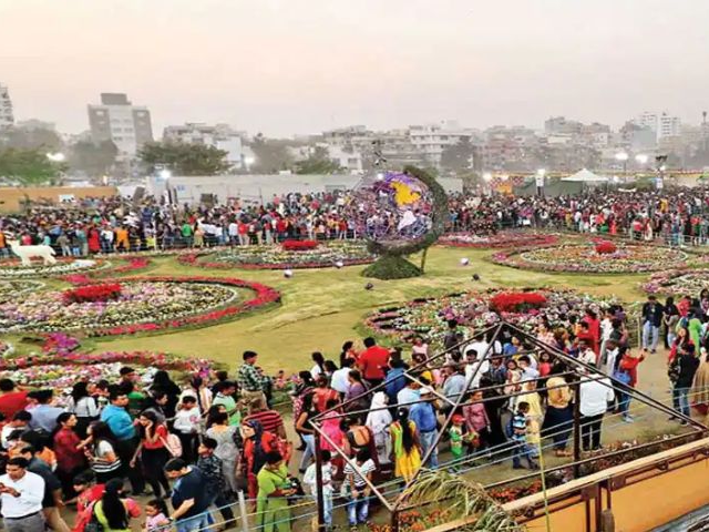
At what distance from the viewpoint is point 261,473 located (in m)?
6.55

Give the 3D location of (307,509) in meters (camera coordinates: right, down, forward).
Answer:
(-0.54, 2.78, 7.30)

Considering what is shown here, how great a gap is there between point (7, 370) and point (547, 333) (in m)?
10.6

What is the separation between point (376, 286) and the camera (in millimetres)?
20295

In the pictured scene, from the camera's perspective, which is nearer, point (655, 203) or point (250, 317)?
point (250, 317)

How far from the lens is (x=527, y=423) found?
8102 mm

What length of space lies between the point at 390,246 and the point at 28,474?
16183 mm

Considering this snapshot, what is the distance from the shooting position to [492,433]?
338 inches

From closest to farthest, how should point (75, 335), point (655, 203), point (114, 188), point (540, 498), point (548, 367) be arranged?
point (540, 498) < point (548, 367) < point (75, 335) < point (655, 203) < point (114, 188)

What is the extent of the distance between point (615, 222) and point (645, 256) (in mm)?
7323

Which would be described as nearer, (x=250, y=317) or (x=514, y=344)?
(x=514, y=344)

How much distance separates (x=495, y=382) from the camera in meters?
8.74

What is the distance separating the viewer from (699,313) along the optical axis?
11.9m

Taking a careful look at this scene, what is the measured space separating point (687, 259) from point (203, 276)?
17689 mm

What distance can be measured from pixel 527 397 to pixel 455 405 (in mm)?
3069

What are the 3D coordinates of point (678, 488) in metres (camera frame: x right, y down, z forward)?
(3.85, 2.64, 7.56)

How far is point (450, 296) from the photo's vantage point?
59.4ft

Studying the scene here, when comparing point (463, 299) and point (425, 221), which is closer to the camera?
point (463, 299)

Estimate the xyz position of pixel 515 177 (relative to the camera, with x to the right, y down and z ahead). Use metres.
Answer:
(16.91, -9.24, 66.88)

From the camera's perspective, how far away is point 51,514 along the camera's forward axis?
6726 millimetres

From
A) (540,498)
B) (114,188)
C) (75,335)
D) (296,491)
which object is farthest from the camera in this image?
(114,188)

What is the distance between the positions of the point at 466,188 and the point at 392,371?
186ft

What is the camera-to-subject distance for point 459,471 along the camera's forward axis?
782cm
